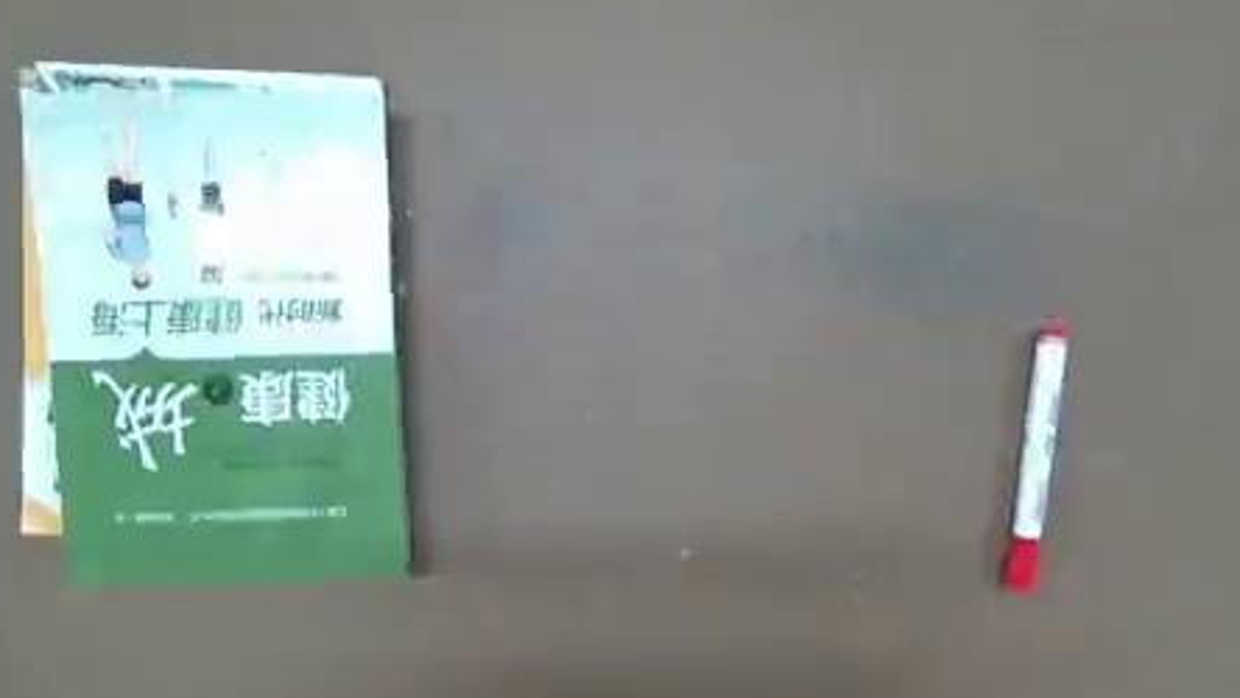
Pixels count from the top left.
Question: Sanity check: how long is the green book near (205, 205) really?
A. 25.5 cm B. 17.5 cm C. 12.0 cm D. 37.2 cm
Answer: A. 25.5 cm

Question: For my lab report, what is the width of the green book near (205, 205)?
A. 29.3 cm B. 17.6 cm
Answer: B. 17.6 cm

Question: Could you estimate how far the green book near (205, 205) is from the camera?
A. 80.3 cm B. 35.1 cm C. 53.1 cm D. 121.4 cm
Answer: C. 53.1 cm

